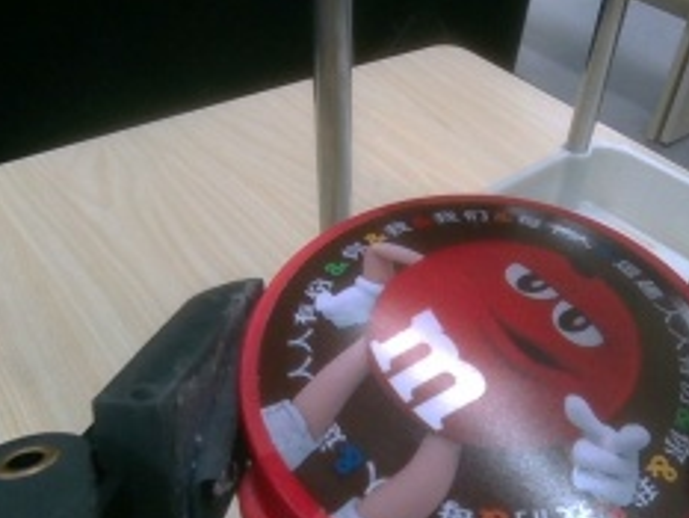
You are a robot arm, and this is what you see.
- which one is more distant the surface at x=533, y=510 or the surface at x=196, y=143
Answer in a sentence.
- The surface at x=196, y=143 is further away.
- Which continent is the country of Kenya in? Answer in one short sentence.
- Kenya is in Africa.
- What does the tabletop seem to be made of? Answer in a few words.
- Light wood or wood laminate
- Judging by depth only, is the surface at x=462, y=513 nearer to the viewer than the surface at x=199, y=279?
- Yes.
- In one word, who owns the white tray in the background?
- Unknown
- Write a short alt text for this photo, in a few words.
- Gripper beside a round M&M's container
